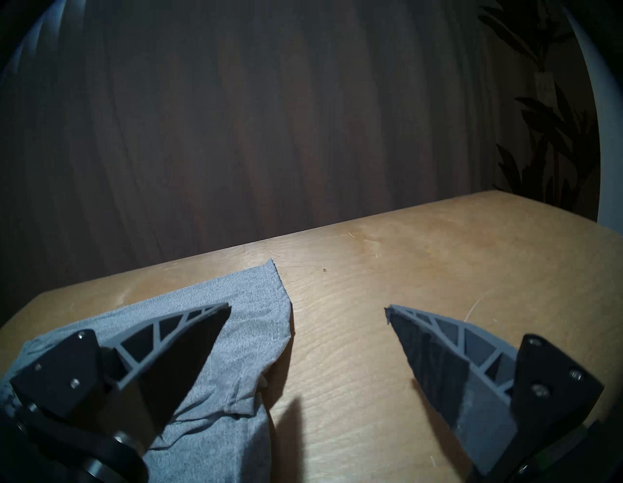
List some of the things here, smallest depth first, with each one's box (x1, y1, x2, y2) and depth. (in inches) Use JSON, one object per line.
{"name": "gray t-shirt", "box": [0, 260, 291, 483], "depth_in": 4.8}
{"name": "dark curtain", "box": [0, 0, 532, 316], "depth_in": 33.6}

